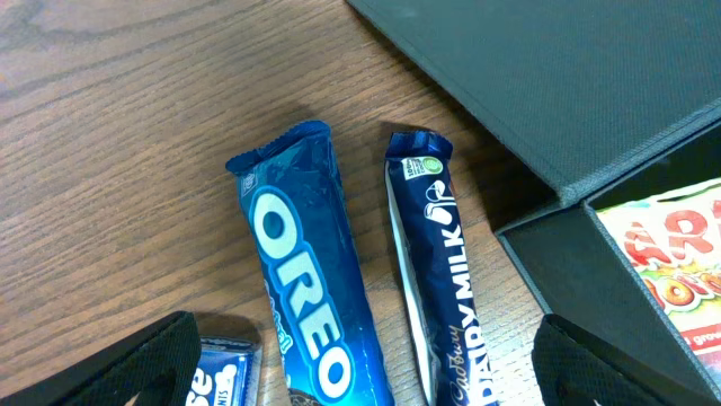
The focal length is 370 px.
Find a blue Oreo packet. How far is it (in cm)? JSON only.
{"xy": [286, 174], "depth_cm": 16.0}
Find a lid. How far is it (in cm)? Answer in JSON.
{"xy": [584, 77], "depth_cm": 12.7}
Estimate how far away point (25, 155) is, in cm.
21.2
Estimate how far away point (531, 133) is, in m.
0.119
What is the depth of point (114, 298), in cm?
19.3
